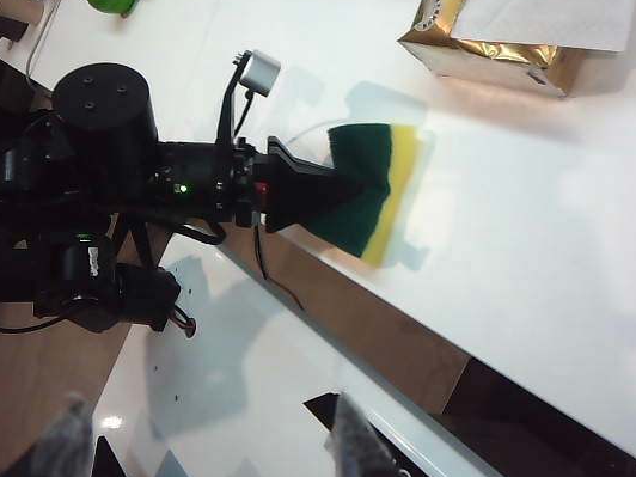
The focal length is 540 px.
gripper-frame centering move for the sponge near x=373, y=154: Right by 8.4 cm, down by 11.1 cm.
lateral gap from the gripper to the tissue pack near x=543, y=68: Right by 15.3 cm.
